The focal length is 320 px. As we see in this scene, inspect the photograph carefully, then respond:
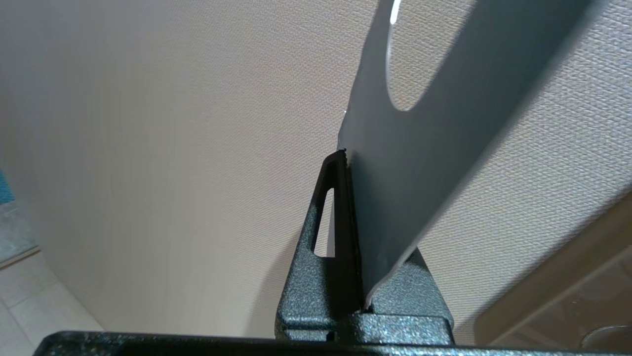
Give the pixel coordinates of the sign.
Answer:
(419, 163)

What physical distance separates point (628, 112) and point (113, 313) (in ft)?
2.797

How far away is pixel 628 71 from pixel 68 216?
0.712m

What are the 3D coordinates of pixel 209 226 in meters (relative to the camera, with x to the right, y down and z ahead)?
(-0.088, 0.038, 0.260)

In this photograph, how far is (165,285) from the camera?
0.397 meters

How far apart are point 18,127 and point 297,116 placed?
59.3cm

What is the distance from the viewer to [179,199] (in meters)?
0.271

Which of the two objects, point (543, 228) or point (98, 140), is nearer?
point (543, 228)

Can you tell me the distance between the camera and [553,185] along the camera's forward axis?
10.5 cm

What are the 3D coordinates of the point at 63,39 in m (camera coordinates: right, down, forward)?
(-0.224, -0.125, 0.278)

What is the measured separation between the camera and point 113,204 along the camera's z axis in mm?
385

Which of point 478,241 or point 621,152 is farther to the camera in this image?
point 478,241

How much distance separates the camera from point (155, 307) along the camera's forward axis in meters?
0.471

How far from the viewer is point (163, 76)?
0.212 meters

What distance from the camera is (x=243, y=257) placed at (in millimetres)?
248

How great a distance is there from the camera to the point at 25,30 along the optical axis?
0.321m

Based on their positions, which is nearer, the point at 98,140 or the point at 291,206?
the point at 291,206

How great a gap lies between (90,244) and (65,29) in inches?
16.16
